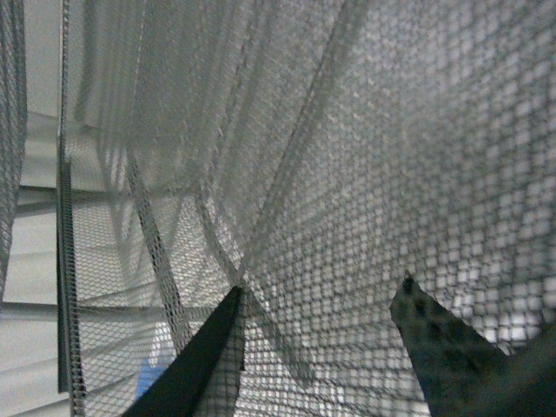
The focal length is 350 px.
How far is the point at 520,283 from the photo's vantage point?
9.5 centimetres

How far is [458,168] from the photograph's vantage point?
0.105 m

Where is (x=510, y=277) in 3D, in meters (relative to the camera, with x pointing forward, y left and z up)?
(0.097, -0.066, -0.018)

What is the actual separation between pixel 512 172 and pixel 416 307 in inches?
1.88

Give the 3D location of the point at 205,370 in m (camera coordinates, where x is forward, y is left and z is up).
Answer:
(0.067, 0.014, -0.031)

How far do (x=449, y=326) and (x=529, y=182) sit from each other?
0.158 ft

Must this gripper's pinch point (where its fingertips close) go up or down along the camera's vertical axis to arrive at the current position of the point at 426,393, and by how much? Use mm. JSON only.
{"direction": "down", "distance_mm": 21}

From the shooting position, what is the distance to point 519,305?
91mm

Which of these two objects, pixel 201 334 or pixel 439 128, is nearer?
pixel 201 334

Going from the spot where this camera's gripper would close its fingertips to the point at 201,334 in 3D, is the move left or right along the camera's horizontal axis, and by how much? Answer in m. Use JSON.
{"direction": "left", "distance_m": 0.025}

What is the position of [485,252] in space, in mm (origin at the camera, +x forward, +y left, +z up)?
(103, -62, -12)

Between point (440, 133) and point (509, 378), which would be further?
point (440, 133)

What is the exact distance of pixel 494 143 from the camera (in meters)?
0.098

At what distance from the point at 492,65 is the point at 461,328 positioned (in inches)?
2.94

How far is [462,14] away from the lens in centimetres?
10.5

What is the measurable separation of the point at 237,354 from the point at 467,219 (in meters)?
0.078

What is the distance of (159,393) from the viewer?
62 millimetres

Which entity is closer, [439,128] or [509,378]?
[509,378]

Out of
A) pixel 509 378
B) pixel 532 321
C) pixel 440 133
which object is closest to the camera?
pixel 509 378

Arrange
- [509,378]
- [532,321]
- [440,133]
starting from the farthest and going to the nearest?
[440,133] → [532,321] → [509,378]

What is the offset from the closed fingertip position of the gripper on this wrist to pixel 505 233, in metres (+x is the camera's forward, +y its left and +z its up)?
(0.001, -0.059, 0.016)

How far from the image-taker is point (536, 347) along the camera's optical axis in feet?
0.219

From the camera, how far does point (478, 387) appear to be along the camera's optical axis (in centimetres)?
6.6

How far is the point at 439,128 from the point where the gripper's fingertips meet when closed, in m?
0.066

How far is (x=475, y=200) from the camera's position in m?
0.103

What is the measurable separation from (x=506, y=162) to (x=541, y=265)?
0.030m
